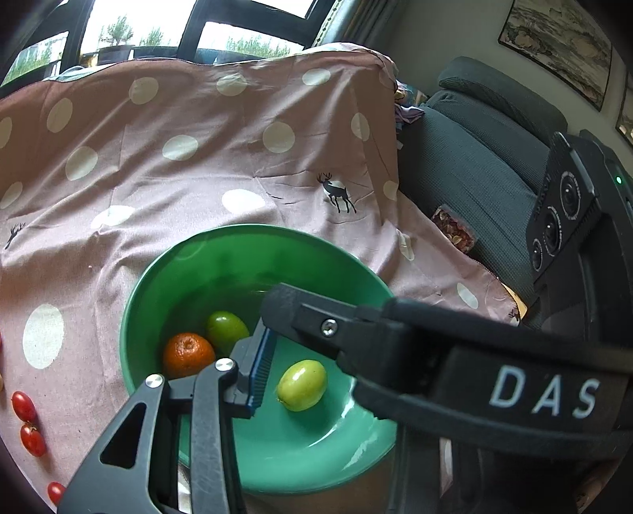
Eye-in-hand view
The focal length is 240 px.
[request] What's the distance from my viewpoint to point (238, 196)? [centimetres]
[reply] Approx. 36.0 centimetres
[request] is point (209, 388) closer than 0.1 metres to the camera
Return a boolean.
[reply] True
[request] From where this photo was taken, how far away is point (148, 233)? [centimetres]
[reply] Approx. 22.6 centimetres
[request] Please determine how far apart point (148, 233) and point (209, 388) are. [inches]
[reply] Approx. 9.3 inches
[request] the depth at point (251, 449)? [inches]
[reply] Approx. 5.2 inches
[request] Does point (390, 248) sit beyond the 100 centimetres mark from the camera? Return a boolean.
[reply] False
